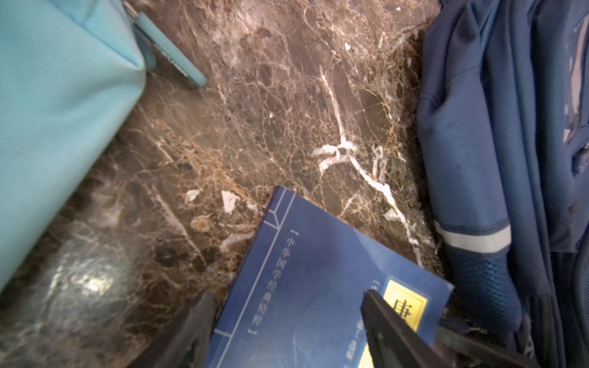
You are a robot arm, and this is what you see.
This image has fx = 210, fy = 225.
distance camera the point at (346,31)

Close to 13.3cm.

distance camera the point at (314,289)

Close to 10.7cm.

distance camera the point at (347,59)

Close to 13.2cm.

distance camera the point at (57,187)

Close to 6.6cm.

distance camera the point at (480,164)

Close to 12.0cm.

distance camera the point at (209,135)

Close to 9.9cm.

